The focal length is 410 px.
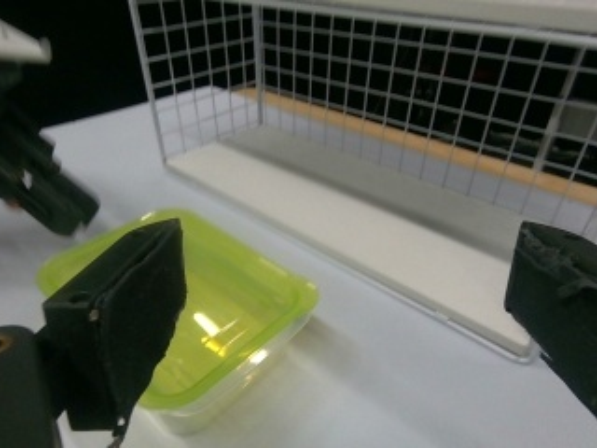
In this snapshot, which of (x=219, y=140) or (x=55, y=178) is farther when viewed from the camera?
(x=219, y=140)

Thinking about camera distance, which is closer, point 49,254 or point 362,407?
point 362,407

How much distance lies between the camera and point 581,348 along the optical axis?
0.236 feet

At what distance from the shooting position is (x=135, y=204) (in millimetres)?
409

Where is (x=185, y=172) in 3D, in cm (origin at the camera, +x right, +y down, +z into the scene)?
(-12.1, -5.5, 43.9)

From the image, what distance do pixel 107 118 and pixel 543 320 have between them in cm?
64.7

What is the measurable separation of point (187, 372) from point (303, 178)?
23.7 cm

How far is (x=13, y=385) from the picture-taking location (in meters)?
0.053

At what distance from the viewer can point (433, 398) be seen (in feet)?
0.776

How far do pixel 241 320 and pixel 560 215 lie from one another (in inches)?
12.36

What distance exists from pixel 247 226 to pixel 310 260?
75 mm

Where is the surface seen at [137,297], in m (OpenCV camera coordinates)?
(-0.029, 0.013, 0.073)

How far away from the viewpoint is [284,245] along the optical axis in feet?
1.168

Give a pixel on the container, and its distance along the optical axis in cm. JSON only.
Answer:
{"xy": [219, 301], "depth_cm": 29.8}

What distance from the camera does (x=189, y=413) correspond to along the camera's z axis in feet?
0.624

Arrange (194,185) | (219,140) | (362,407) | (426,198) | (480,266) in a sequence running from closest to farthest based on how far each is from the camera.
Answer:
(362,407), (480,266), (426,198), (194,185), (219,140)

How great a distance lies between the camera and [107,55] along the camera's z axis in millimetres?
768

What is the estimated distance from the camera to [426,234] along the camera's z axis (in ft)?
1.138
